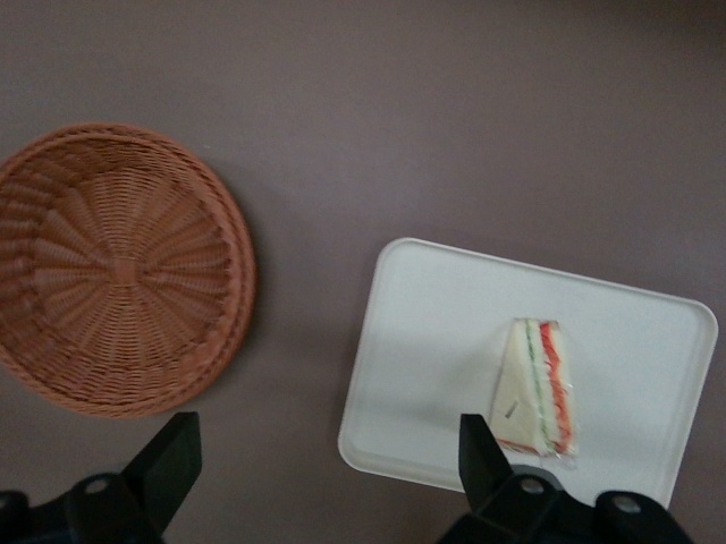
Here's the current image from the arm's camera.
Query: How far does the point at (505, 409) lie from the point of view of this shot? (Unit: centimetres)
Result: 47.2
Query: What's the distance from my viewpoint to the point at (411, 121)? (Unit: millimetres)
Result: 470
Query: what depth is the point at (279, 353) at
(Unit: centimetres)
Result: 48.9
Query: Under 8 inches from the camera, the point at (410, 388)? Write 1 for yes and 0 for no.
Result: 0
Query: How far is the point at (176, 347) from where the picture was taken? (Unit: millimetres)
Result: 478
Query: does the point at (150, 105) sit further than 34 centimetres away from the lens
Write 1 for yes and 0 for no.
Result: 1
